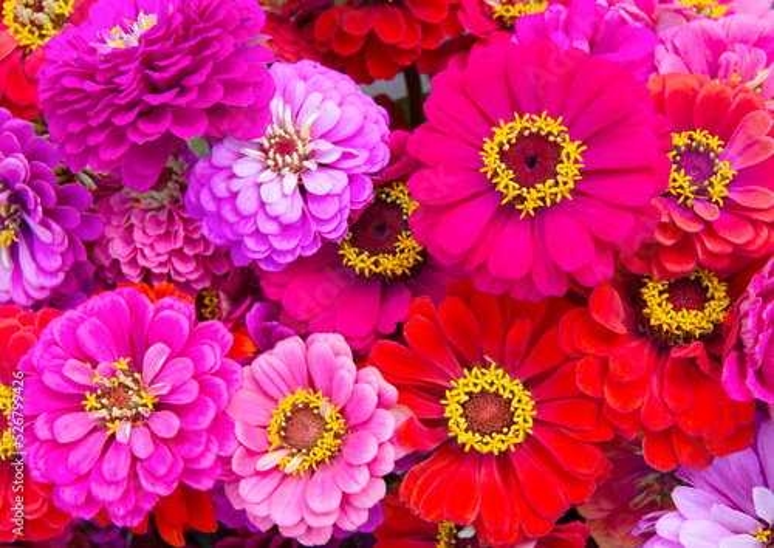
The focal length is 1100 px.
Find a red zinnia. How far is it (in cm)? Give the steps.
Location: (661, 366)
Endpoints: (616, 280), (711, 463)
Size in pixels = sqrt((711 - 616)**2 + (463 - 280)**2) = 206 px
Physical size ~ 6.2 cm
Depth = focal length * physical size / size in pixels = 1100 * 6.2 / 206 = 33.1 cm
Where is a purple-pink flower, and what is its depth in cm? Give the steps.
Location: (129, 403)
Endpoints: (64, 508), (188, 304)
Size in pixels = sqrt((188 - 64)**2 + (508 - 304)**2) = 239 px
Physical size ~ 7.3 cm
Depth = focal length * physical size / size in pixels = 1100 * 7.3 / 239 = 33.6 cm
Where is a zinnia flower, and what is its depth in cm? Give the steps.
Location: (536, 167)
Endpoints: (431, 251), (641, 84)
Size in pixels = sqrt((641 - 431)**2 + (251 - 84)**2) = 268 px
Physical size ~ 8.1 cm
Depth = focal length * physical size / size in pixels = 1100 * 8.1 / 268 = 33.2 cm
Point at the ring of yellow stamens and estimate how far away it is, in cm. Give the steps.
Location: (541, 189)
Endpoints: (493, 130), (571, 194)
Size in pixels = sqrt((571 - 493)**2 + (194 - 130)**2) = 101 px
Physical size ~ 3.1 cm
Depth = focal length * physical size / size in pixels = 1100 * 3.1 / 101 = 33.8 cm
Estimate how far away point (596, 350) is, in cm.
33.2
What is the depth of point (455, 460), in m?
0.353
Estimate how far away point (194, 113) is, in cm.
32.5
